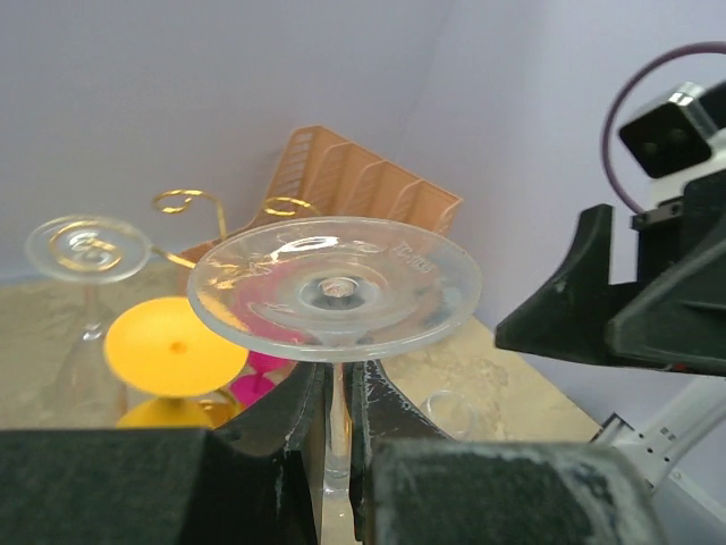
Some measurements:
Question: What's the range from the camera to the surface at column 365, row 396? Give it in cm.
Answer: Approximately 9.5 centimeters.

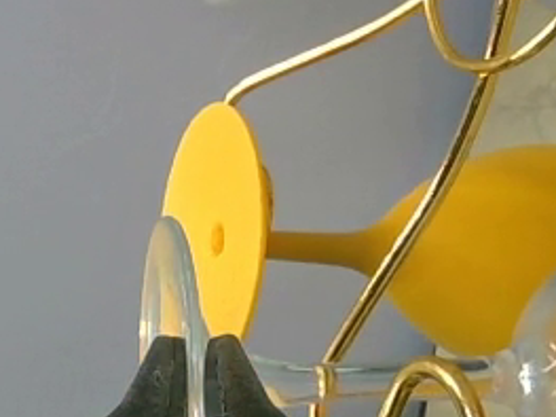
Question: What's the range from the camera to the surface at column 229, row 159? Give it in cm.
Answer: Approximately 22.2 centimeters.

